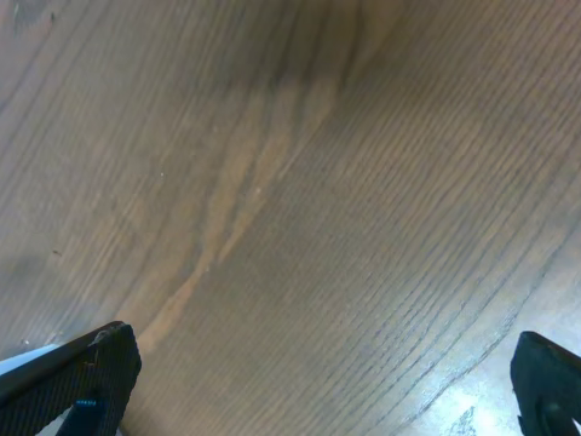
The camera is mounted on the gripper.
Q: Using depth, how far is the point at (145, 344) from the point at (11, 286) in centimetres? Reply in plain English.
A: I get 15.5cm.
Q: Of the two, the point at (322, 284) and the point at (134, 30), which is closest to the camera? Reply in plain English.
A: That's the point at (322, 284).
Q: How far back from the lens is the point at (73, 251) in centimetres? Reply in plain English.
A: Roughly 34.3cm from the viewpoint.
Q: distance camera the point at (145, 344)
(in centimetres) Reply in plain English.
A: Roughly 32.1cm.
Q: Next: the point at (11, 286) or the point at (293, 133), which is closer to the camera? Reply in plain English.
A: Going with the point at (293, 133).
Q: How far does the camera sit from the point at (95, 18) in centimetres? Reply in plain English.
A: 31.5cm from the camera.
